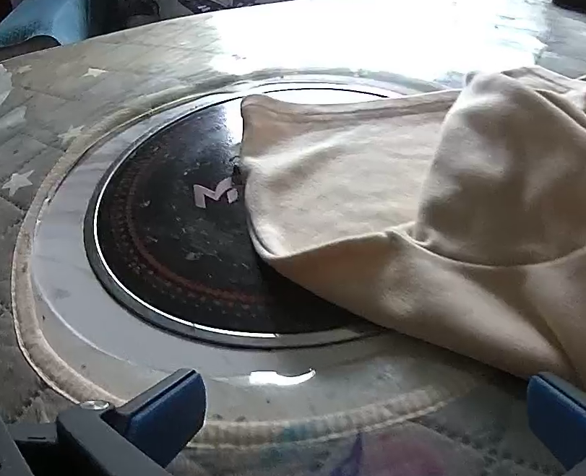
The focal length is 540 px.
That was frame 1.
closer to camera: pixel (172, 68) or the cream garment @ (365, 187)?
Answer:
The cream garment @ (365, 187).
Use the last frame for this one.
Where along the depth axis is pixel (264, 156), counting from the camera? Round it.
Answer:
About 32 cm.
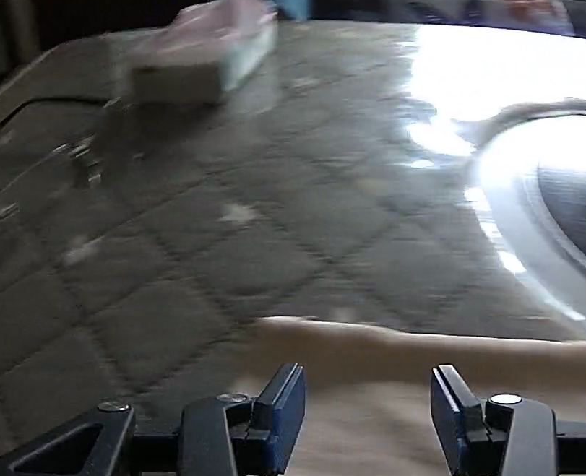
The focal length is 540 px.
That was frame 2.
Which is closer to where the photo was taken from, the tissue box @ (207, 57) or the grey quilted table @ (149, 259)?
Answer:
The grey quilted table.
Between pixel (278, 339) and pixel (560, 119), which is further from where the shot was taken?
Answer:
Pixel (560, 119).
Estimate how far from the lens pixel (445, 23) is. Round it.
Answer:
About 134 cm.
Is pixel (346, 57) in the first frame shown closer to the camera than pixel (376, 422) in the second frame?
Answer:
No.
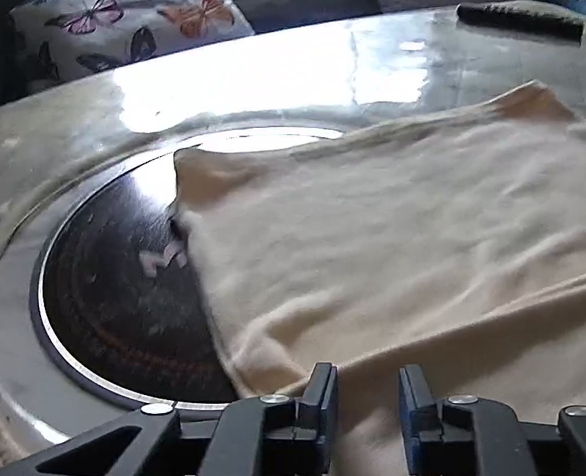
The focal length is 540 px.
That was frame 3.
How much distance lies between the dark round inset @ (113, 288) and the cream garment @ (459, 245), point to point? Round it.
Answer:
About 17 cm.
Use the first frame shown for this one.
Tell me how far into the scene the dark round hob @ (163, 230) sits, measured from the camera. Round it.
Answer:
About 28 cm.
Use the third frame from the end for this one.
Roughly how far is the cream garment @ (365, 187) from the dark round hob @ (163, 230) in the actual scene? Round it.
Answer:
About 11 cm.
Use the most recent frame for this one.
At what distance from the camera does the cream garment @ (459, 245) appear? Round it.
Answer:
About 26 cm.
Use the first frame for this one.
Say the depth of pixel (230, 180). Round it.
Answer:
About 31 cm.
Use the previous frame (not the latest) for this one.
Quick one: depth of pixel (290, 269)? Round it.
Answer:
About 25 cm.
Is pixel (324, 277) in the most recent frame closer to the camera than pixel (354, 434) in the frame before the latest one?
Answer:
No.
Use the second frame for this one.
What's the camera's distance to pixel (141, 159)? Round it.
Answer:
About 34 cm.
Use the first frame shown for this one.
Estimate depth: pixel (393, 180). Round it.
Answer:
About 29 cm.
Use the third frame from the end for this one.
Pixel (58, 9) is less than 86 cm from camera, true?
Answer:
No.
